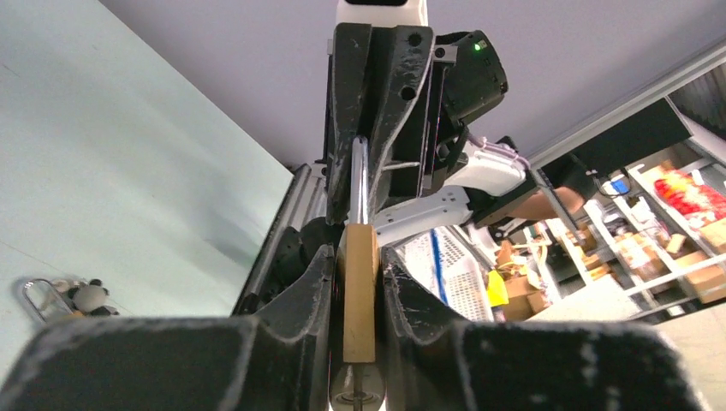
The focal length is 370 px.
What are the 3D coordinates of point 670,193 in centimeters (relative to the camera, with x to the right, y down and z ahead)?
(303.3, -11.9, 362.3)

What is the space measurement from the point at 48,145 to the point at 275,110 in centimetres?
40.3

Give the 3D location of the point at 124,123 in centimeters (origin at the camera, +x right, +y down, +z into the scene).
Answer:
(-34.9, -11.9, 52.8)

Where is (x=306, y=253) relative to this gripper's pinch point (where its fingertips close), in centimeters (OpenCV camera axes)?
(-8.5, 5.0, 39.3)

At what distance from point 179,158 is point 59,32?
233 millimetres

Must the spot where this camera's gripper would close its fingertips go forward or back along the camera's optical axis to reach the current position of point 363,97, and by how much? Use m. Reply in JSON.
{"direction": "forward", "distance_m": 0.049}

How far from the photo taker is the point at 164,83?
0.635 meters

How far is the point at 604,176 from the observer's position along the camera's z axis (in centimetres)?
91.2

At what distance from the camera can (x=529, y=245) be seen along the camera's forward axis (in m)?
4.462

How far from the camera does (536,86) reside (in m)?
0.694

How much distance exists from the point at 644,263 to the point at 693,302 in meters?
0.465

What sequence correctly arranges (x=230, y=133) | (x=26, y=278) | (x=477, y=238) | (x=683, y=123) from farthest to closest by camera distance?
(x=477, y=238), (x=683, y=123), (x=230, y=133), (x=26, y=278)

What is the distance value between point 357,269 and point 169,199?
499 mm

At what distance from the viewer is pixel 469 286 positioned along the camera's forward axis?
103.8cm

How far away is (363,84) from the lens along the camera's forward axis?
0.657ft

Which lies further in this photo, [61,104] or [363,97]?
[61,104]

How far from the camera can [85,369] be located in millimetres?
32

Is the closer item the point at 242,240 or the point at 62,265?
the point at 62,265

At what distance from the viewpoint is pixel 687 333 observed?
3066mm

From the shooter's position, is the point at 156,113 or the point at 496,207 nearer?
the point at 496,207

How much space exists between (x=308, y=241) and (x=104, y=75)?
0.393 metres

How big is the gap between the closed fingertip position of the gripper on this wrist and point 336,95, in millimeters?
93

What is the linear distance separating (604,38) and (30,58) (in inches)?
34.24

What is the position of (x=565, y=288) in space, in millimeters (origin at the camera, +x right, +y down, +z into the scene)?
(2260, 930, 4140)

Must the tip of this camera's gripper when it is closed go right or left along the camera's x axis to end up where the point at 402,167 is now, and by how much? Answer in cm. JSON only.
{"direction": "right", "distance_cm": 2.3}

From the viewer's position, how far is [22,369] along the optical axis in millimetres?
32

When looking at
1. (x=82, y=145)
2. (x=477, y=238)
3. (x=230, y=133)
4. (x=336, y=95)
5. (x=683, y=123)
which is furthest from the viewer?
(x=477, y=238)
